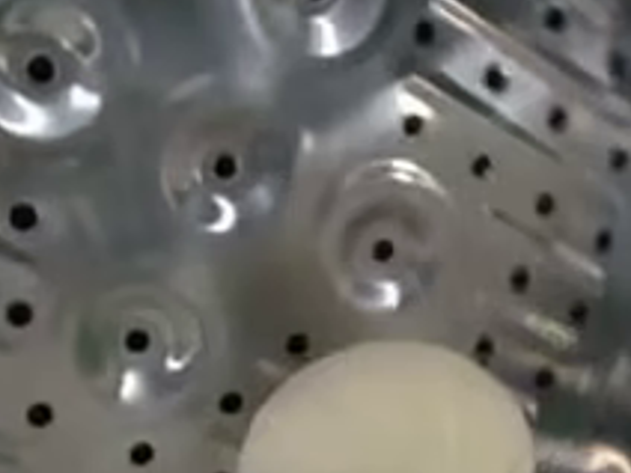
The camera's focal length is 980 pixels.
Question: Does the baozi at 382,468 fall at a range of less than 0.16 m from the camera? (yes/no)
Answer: No

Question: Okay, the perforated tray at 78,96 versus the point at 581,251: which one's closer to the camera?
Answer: The perforated tray at 78,96

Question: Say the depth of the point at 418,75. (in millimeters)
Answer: 271 mm

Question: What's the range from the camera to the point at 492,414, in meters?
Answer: 0.218 m

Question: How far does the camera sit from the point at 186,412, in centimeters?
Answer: 27.2 cm

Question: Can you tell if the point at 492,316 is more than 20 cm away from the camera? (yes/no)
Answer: Yes

